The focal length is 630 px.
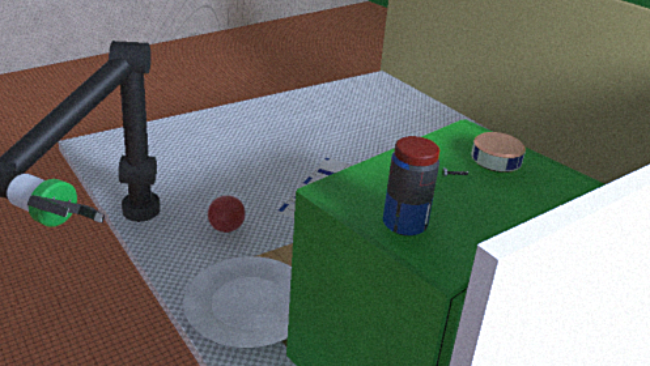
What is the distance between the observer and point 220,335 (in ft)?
3.759

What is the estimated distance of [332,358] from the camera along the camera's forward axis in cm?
101.8

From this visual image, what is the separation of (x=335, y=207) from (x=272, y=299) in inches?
15.51

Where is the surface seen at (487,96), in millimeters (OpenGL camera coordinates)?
(499, 268, -1917)

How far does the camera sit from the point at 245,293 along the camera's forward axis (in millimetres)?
1251

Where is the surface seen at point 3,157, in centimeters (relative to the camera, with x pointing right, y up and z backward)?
(-57.8, 4.6, -113.4)

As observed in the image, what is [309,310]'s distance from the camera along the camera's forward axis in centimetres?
102.5

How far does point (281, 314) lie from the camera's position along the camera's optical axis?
1.211m

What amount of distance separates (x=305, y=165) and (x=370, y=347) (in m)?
0.818

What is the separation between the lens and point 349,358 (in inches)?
38.62

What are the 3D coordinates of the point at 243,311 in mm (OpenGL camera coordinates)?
(-154, -243, -1209)

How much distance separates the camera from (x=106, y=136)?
5.712 ft

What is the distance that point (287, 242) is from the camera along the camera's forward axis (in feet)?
4.600

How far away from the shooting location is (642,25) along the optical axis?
1463mm
